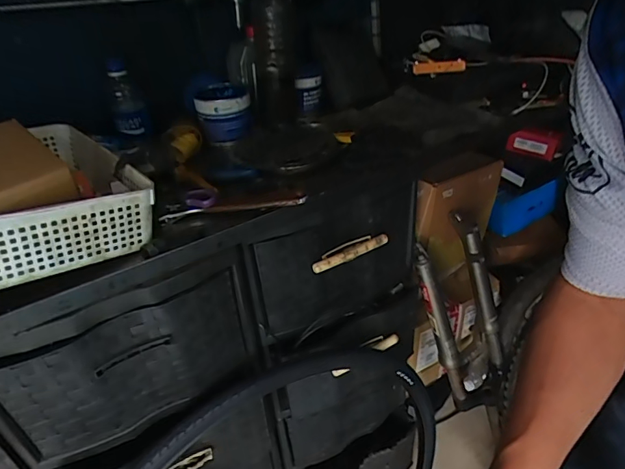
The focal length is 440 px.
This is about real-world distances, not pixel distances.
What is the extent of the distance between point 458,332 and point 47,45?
3.339ft

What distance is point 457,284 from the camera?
1101 millimetres

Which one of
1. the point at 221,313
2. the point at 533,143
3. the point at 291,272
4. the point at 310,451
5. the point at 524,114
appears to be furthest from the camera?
the point at 533,143

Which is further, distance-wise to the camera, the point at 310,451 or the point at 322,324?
the point at 310,451

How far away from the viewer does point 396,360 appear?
88.2 cm

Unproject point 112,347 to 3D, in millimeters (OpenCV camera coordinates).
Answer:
(-250, 142, 548)

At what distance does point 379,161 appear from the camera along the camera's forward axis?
27.87 inches

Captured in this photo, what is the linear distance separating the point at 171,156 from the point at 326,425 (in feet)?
2.068

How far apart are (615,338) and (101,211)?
539mm

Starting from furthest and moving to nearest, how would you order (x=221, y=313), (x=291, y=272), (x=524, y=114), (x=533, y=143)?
1. (x=533, y=143)
2. (x=524, y=114)
3. (x=291, y=272)
4. (x=221, y=313)

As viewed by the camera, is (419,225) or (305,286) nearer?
(305,286)

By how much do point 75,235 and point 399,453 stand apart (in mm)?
868

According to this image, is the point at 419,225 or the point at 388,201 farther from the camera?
the point at 419,225

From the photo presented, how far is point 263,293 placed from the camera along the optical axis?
2.239 feet

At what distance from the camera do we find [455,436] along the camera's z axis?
46.78 inches

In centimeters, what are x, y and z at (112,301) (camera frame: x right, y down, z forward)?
(-23.1, 7.7, 50.6)

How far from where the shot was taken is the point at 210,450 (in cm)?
66.1

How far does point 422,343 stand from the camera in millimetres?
1015

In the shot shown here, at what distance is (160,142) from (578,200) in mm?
651

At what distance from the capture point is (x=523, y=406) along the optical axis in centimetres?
41.4

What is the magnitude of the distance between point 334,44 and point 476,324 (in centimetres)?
70.2

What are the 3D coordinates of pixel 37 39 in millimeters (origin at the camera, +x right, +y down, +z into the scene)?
(-438, -310, 697)

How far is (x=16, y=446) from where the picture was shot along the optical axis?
1.785 feet
